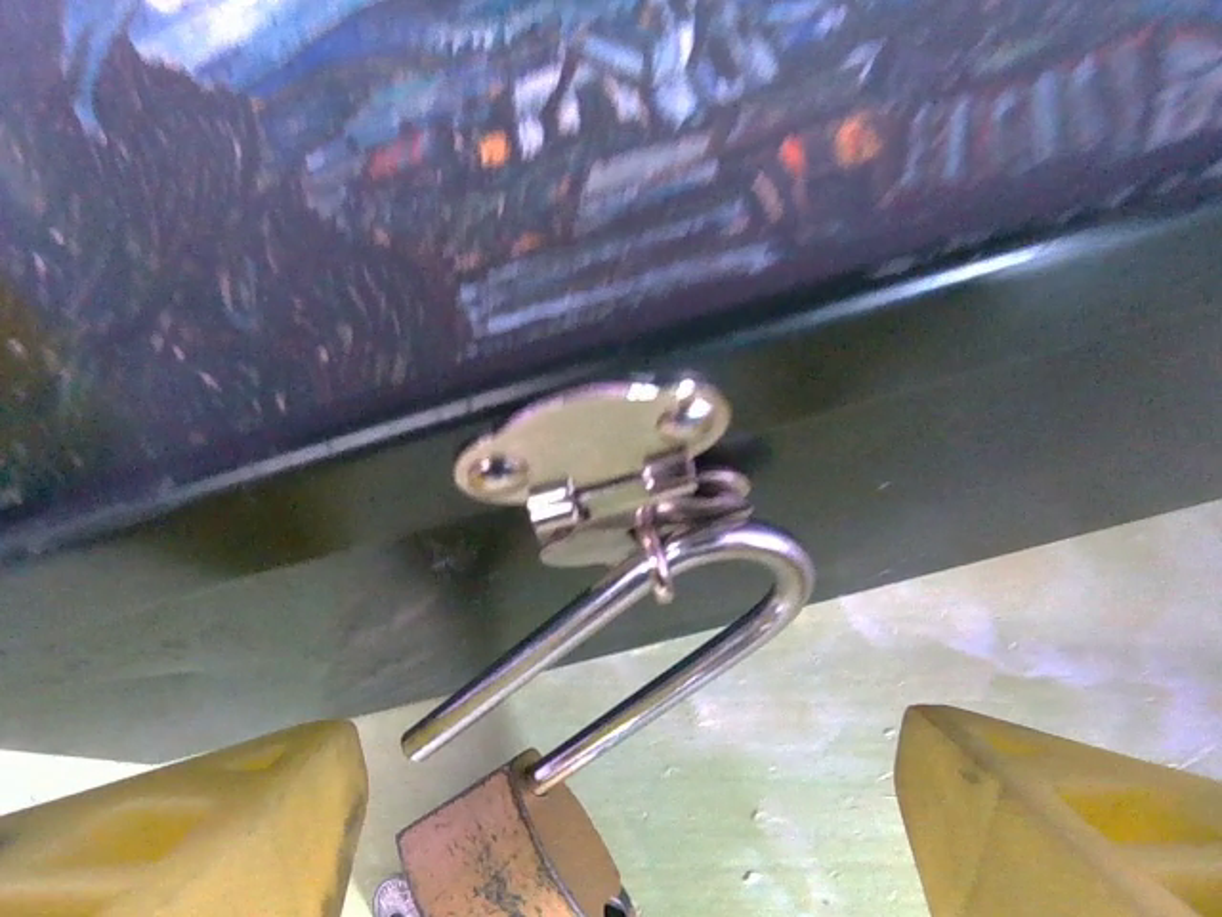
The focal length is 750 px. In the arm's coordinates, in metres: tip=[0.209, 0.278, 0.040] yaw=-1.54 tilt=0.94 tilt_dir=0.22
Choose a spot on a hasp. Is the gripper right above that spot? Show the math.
Hasp: pixel (594, 449)
Where the gripper would land: (681, 771)
Offset right in the image ~ 0.009 m (measured in the arm's xy plane; from this camera angle, the point appears left of the landing spot)
Offset up in the image ~ 0.019 m
Image right, in the arm's axes = (cos(yaw), sin(yaw)) = (cos(-1.54), sin(-1.54)) = (0.031, -1.000)
Image up, in the arm's axes = (-sin(yaw), cos(yaw)) = (1.000, 0.031)
Move = offset right * image right + offset up * image up = 0.009 * (0.031, -1.000) + 0.019 * (1.000, 0.031) = (0.019, -0.008) m
Goal = tip + move = (0.209, 0.278) + (0.019, -0.008) = (0.228, 0.270) m
Length of the move = sqrt(0.019**2 + (-0.008)**2) = 0.021 m
Lined up (within 0.02 m)? 0.021 >= 0.02, so no
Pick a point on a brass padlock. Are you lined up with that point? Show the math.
Brass padlock: pixel (501, 856)
Where the gripper would land: (681, 771)
Offset right in the image ~ -0.021 m
Offset up in the image ~ -0.011 m
Image right, in the arm's axes = (cos(yaw), sin(yaw)) = (cos(-1.54), sin(-1.54)) = (0.031, -1.000)
Image up, in the arm's axes = (-sin(yaw), cos(yaw)) = (1.000, 0.031)
Move = offset right * image right + offset up * image up = -0.021 * (0.031, -1.000) + (-0.011) * (1.000, 0.031) = (-0.012, 0.021) m
Goal = tip + move = (0.209, 0.278) + (-0.012, 0.021) = (0.197, 0.299) m
Length of the move = sqrt((-0.012)**2 + 0.021**2) = 0.024 m
Lined up (within 0.02 m)? 0.024 >= 0.02, so no
